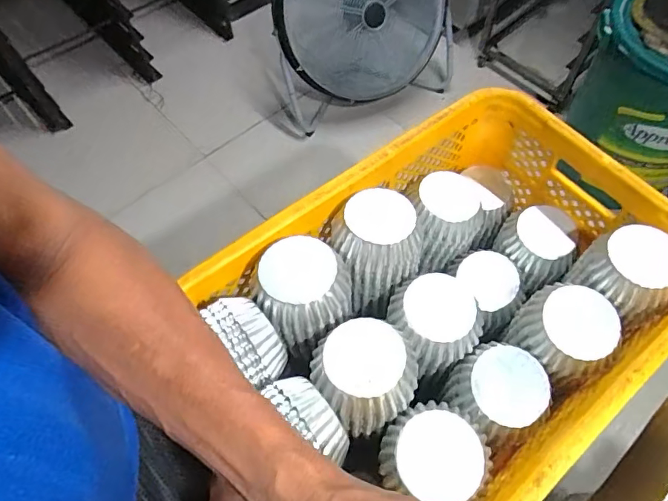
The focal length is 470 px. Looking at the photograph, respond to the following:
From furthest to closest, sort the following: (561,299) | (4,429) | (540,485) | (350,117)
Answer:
(350,117) > (561,299) > (540,485) > (4,429)

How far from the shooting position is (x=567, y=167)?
1.948 feet

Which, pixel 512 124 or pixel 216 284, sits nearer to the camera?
pixel 216 284

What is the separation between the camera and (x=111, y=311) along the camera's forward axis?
0.936 ft

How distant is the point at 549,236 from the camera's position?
589 mm

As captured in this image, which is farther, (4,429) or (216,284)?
(216,284)

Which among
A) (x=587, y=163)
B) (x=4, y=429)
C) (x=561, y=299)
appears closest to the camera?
(x=4, y=429)

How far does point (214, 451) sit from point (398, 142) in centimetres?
40.1

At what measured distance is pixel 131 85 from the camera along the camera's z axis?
5.902 feet

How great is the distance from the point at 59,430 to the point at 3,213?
121mm

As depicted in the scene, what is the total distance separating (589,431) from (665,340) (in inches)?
4.95

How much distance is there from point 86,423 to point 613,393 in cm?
41.8

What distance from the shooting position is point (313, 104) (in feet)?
5.48

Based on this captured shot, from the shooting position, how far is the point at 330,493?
9.12 inches

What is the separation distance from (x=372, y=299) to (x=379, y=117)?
4.044ft

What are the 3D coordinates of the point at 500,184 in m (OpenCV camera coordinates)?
(0.247, -0.097, 0.669)

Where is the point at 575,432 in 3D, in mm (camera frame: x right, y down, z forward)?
(209, 158, 388)

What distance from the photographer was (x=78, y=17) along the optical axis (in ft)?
6.21

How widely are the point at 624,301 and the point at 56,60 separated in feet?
7.17

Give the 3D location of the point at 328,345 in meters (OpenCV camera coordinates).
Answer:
(-0.004, 0.090, 0.444)

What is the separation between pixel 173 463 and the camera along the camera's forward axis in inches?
17.68

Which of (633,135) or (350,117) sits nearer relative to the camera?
(633,135)

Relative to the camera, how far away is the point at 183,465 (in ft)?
1.47
